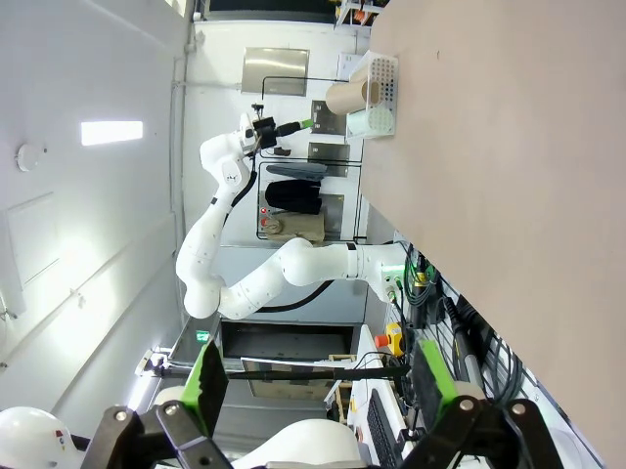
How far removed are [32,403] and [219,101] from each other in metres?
3.672

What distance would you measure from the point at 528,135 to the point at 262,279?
0.824m

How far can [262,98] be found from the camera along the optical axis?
3905mm

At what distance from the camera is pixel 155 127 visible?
3239 mm

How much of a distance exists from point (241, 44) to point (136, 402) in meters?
4.054

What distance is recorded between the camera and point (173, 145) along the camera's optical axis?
3830 millimetres

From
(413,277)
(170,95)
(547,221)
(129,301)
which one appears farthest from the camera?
(170,95)

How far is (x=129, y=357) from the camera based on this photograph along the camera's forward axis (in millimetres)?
2947

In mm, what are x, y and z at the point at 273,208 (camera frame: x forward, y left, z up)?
(4280, 497, 456)

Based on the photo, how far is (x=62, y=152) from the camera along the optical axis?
1.750m

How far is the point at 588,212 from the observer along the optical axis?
231mm

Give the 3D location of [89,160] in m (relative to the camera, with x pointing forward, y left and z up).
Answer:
(2.107, 1.592, 0.605)

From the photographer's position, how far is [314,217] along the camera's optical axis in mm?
4237

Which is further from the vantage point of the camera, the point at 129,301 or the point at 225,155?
the point at 129,301

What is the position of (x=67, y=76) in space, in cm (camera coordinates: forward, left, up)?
(163.1, 152.6, 105.1)

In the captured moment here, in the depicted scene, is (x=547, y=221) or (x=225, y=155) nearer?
(x=547, y=221)

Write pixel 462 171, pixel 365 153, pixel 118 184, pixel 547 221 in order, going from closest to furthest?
pixel 547 221, pixel 462 171, pixel 365 153, pixel 118 184

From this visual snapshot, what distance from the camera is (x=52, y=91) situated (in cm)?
151.0

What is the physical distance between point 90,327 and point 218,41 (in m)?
3.445

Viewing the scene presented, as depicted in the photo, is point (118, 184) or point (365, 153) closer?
point (365, 153)

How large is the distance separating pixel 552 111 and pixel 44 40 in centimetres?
224.1

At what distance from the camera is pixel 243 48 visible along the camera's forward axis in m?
3.723

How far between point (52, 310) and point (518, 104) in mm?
2398
